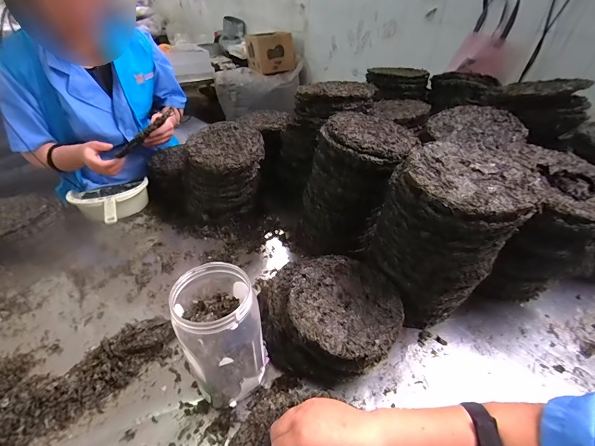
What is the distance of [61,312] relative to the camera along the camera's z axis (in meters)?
0.644

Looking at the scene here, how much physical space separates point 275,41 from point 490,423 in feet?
6.923

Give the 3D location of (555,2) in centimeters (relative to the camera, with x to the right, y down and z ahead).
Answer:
(70.8, -60.6, 83.9)

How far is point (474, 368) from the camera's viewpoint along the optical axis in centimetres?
55.7

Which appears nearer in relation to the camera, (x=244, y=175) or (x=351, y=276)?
(x=351, y=276)

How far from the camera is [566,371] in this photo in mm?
548

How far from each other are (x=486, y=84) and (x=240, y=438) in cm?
99.0

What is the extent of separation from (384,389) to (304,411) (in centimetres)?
23.0

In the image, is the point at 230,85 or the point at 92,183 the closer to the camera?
the point at 92,183

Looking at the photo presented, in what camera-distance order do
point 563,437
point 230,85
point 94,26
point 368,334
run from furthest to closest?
point 230,85 → point 94,26 → point 368,334 → point 563,437

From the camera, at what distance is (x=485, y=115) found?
2.339ft

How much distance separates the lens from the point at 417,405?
50.4 centimetres

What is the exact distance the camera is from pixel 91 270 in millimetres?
744

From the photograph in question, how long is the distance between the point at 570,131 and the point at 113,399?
1.082m

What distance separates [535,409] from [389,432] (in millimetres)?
161

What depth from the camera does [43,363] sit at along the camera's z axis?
1.818 feet

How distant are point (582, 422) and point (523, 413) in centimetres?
5.7

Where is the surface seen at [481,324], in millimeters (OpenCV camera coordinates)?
(373, 207, 620)

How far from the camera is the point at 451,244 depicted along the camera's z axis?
46.0 cm

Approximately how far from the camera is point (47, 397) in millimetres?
496

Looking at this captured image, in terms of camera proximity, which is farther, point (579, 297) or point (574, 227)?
point (579, 297)

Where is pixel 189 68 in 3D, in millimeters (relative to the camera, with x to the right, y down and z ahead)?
(-814, -1161, 2299)

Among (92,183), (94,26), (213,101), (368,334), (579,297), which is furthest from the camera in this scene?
(213,101)
